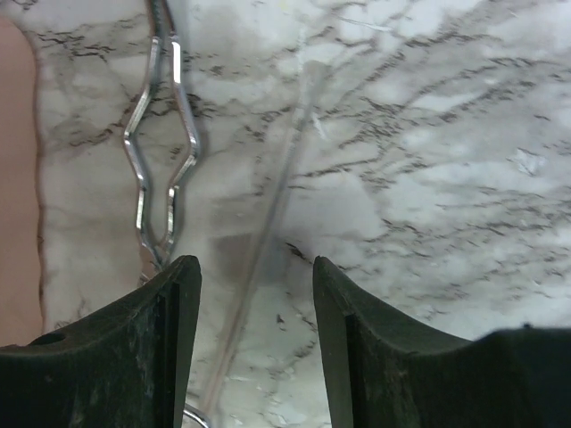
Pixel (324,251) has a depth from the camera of 160 millimeters.
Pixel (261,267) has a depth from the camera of 166 millimeters.
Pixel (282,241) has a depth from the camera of 161 millimeters.
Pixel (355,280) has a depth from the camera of 162 millimeters.
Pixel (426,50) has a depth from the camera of 133 millimeters.
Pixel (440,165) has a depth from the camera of 144 millimeters.
